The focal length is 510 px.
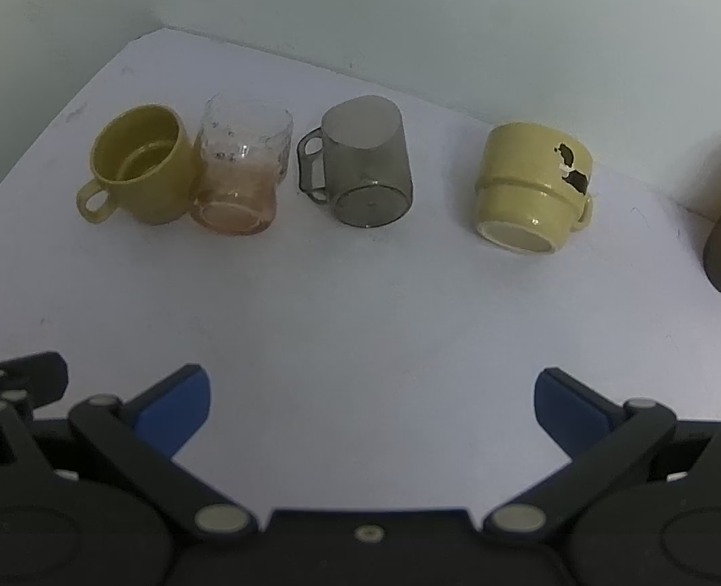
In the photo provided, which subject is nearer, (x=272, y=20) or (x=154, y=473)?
(x=154, y=473)

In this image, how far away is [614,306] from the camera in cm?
37.4

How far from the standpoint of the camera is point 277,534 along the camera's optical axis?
2.21 inches

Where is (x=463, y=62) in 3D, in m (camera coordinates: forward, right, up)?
(0.384, 0.086, 0.191)

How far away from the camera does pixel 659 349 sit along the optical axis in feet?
1.167

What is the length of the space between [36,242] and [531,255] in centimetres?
44.7

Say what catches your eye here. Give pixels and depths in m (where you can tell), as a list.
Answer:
- smoky grey transparent mug (367,171)
- olive mug (141,175)
- brownish tint (241,175): 0.396 m

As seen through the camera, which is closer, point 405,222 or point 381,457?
point 381,457

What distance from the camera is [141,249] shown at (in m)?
0.400

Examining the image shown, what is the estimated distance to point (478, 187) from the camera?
37.1 cm

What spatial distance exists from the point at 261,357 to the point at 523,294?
0.670 ft

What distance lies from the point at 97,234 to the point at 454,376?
12.88 inches

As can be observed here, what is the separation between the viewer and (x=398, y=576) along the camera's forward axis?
4.9 cm

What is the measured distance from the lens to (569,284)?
38.4cm

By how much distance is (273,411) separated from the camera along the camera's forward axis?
1.112 feet

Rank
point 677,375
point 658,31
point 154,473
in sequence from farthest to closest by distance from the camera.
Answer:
point 677,375 > point 658,31 > point 154,473

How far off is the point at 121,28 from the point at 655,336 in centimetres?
70.7

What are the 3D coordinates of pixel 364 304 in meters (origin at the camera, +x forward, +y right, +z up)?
(0.377, 0.003, -0.008)
